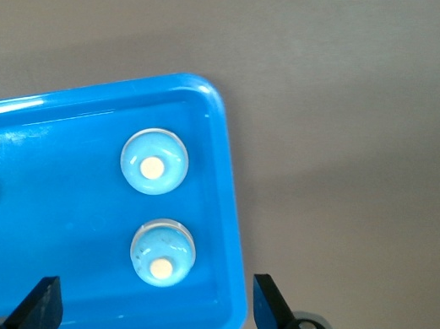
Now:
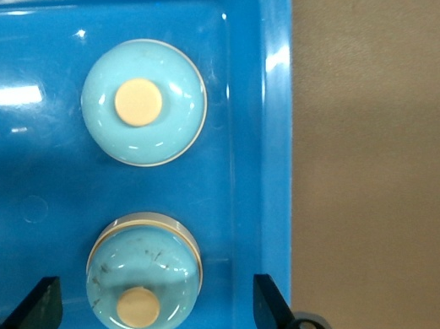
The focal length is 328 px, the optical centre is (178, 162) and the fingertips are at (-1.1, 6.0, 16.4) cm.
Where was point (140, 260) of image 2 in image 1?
[160, 244]
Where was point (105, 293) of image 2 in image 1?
[143, 263]
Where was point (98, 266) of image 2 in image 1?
[138, 249]
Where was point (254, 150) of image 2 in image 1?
[214, 185]
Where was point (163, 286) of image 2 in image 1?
[173, 257]
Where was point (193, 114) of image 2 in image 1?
[181, 165]
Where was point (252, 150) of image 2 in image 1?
[213, 184]
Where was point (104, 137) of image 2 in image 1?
[136, 184]
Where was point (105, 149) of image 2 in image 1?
[136, 189]
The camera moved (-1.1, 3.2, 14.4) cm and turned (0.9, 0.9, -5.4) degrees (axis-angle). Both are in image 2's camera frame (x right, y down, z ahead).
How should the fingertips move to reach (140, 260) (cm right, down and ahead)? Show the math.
Match in image 1: (160, 244)
Lens distortion: small, but the parallax is too slight for a reliable depth
Estimated depth ≈ 15.4 cm
Right of the camera = (x - centre x) * depth / focal length = (140 - 178) * 15.4 / 328 = -1.8 cm
Down from the camera = (y - centre y) * depth / focal length = (260 - 162) * 15.4 / 328 = 4.6 cm
From the fingertips = (right, down, depth) - fingertips = (-1.8, 4.6, 15.4) - (-1.1, 6.0, 16.4) = (-0.7, -1.4, -1.0) cm
Between the fingers? maybe
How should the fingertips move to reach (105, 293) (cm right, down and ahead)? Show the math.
Match in image 1: (143, 263)
Lens distortion: small
With the camera's turn undone = (143, 263) rotated by (-0.9, -0.9, 5.4) degrees = (128, 265)
Parallax in y = 265 - 293 = -28 px
Pixels from centre = 265 - 162 = 103 px
Depth = (focal length * move down - pixels from centre * move ahead) / parallax = (328 * 3.2 - 103 * 14.4) / (-28) = (1049.6 - 1483.2) / (-28) = -433.6 / (-28) = 15.5 cm
Right of the camera = (x - centre x) * depth / focal length = (105 - 178) * 15.5 / 328 = -3.4 cm
Down from the camera = (y - centre y) * depth / focal length = (293 - 162) * 15.5 / 328 = 6.2 cm
From the fingertips = (right, down, depth) - fingertips = (-3.4, 6.2, 15.5) - (-1.1, 6.0, 16.4) = (-2.3, 0.2, -0.9) cm
Between the fingers? maybe
